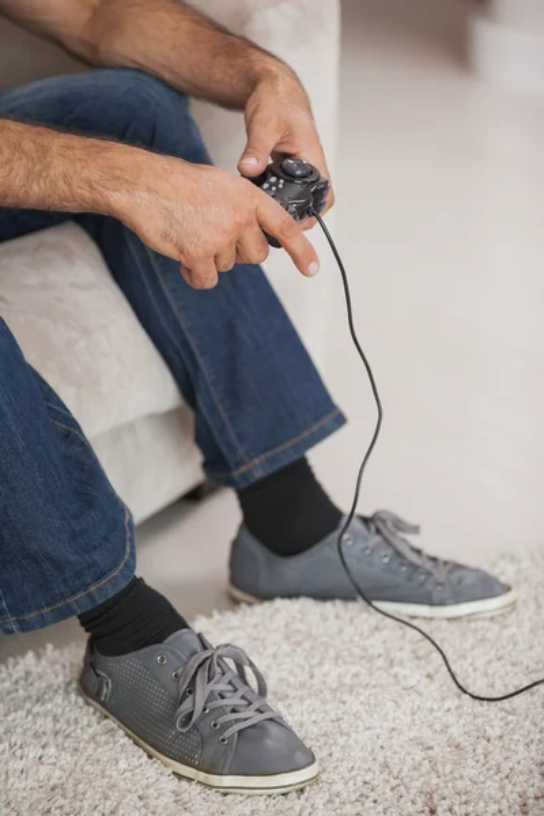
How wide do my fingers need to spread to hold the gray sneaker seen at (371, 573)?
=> Approximately 0.08 metres.
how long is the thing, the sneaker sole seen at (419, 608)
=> Approximately 0.29 metres.
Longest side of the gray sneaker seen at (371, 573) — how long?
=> Approximately 0.29 metres.
